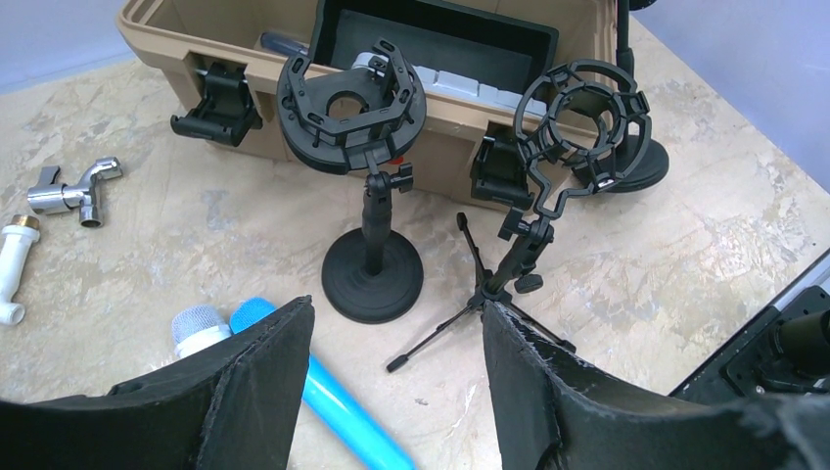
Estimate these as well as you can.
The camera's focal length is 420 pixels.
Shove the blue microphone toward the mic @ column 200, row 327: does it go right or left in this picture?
left
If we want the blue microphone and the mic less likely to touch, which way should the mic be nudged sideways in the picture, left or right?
left
